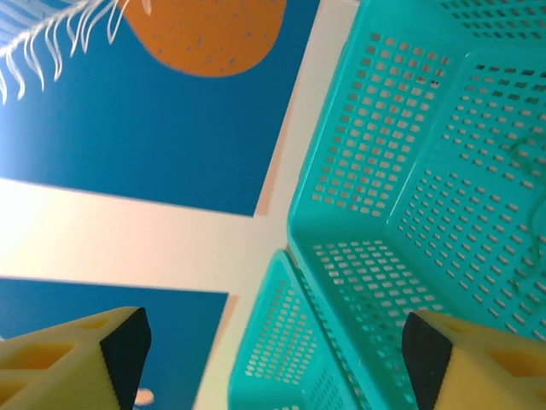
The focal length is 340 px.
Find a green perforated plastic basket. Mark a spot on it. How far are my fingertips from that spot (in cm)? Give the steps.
Where the fingertips would meet: pixel (276, 325), depth ≈ 9.4 cm
Green perforated plastic basket: pixel (420, 188), depth ≈ 32.8 cm
Ahead = object depth - fingertip depth = 32.8 - 9.4 = 23.4 cm
Right of the fingertips ≈ 14.5 cm
Down from the fingertips ≈ -5.0 cm
Straight-line distance = sqrt(ahead^2 + right^2 + down^2) = sqrt(23.4^2 + 14.5^2 + (-5.0)^2) = 28.0 cm
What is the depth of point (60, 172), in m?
0.340
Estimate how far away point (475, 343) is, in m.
0.071
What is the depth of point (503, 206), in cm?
24.6
